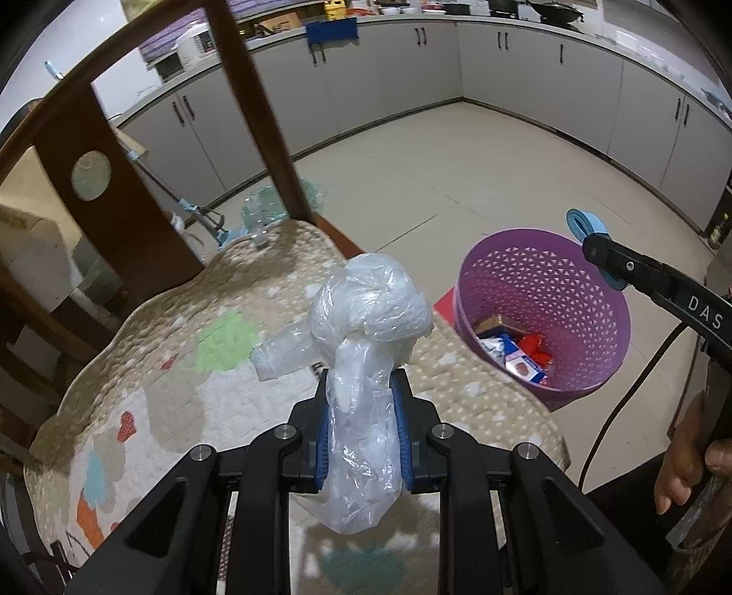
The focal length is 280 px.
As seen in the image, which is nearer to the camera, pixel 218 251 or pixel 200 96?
pixel 218 251

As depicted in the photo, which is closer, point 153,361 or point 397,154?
point 153,361

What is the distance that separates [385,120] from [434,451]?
1.943m

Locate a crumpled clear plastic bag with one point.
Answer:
(366, 321)

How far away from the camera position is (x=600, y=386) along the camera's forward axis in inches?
6.95

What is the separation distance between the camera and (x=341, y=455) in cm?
8.3

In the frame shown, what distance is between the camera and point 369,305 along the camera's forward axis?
0.100 metres

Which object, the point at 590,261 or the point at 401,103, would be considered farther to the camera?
the point at 401,103

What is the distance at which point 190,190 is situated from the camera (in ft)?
3.871

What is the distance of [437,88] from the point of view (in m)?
1.543

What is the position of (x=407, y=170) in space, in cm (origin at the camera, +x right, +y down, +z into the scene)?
(19.7, -60.9, 117.1)

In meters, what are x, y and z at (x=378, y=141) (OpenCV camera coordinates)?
(0.079, -0.925, 1.403)

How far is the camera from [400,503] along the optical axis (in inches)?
6.25

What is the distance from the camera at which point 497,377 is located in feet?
0.627

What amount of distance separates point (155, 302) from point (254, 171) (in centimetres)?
133.2

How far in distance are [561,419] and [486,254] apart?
500mm

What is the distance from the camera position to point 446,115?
5.093 feet

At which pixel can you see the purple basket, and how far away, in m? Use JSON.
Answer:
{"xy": [549, 261], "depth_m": 0.313}

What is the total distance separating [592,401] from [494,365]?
58.8cm
